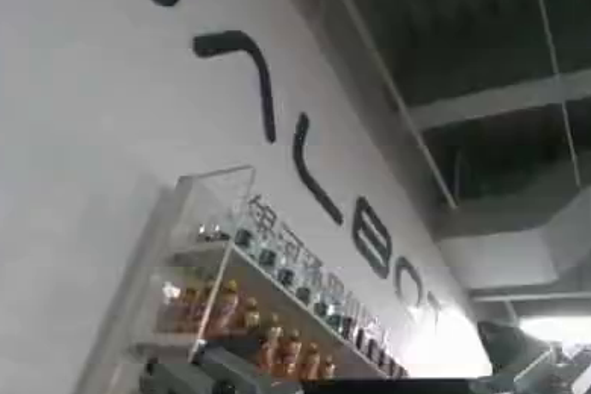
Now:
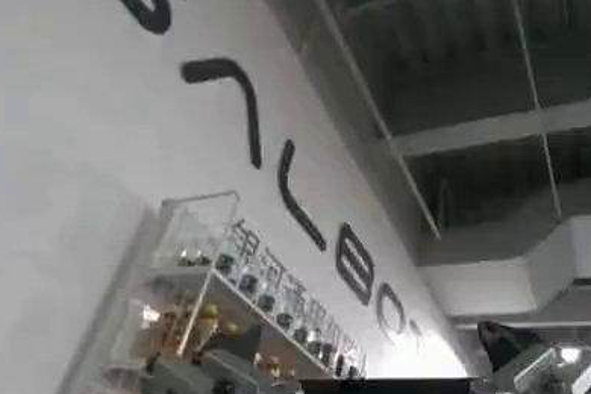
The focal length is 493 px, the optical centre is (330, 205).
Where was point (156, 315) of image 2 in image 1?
[178, 291]
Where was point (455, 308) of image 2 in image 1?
[473, 281]
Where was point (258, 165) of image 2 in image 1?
[273, 140]
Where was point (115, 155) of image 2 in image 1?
[130, 132]
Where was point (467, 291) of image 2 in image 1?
[485, 264]
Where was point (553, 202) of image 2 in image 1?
[573, 171]
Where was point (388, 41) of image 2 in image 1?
[401, 10]
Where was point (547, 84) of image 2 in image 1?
[567, 49]
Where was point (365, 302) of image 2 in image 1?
[384, 275]
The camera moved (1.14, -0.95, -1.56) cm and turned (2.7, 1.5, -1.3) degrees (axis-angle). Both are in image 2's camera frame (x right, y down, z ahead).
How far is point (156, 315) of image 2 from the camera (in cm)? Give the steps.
Same point in image 1: (178, 291)
Lens distortion: small
Corrected for the turn = (178, 291) rotated by (-2.7, -1.5, 1.3) degrees = (160, 312)
Parallax in x = 160 - 156 = 4 px, too small to triangulate
Depth: about 104.4 cm
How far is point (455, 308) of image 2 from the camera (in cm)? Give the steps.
Same point in image 1: (473, 281)
Lens distortion: small
Corrected for the turn = (473, 281) rotated by (-2.7, -1.5, 1.3) degrees = (458, 307)
Parallax in x = 458 - 455 = 3 px, too small to triangulate
Depth: about 298.5 cm
